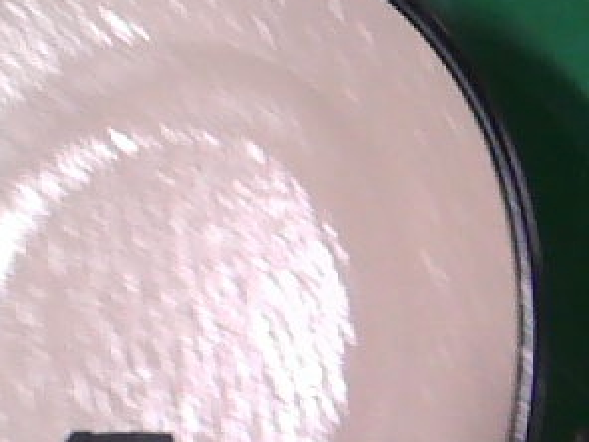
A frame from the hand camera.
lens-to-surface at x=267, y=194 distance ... 244 mm
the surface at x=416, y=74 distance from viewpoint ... 204 mm
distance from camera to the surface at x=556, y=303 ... 229 mm
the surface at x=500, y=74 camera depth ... 247 mm
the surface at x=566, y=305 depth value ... 228 mm
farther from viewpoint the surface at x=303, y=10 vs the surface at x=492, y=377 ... the surface at x=303, y=10
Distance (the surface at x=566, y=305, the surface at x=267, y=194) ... 77 mm
